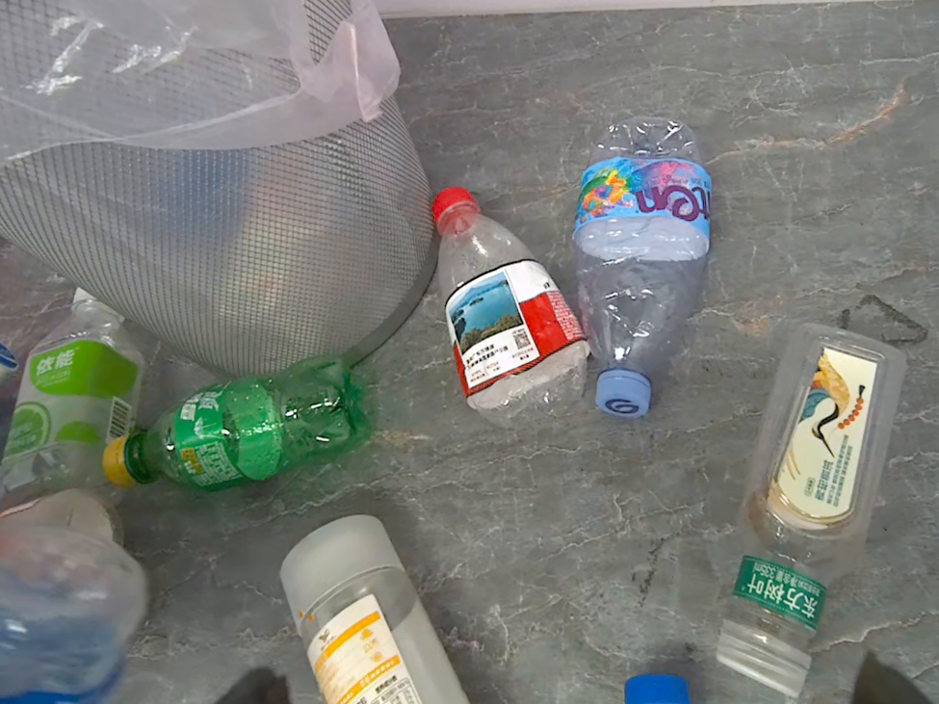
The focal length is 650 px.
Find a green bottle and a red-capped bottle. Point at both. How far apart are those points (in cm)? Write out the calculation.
Green bottle: pixel (245, 430), depth ≈ 37.9 cm
Red-capped bottle: pixel (510, 318), depth ≈ 40.4 cm
Offset in the image plane ≈ 16.6 cm
Depth offset = 40.4 - 37.9 = 2.5 cm
Straight-line distance = √(offset in the image plane² + depth offset²) = √(16.6² + 2.5²) = 16.8 cm
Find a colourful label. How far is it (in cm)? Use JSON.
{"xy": [641, 248], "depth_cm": 40.2}
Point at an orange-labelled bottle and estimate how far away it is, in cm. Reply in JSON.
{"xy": [396, 698], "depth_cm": 29.3}
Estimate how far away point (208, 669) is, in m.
0.372
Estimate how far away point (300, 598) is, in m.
0.325
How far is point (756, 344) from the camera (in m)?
0.406
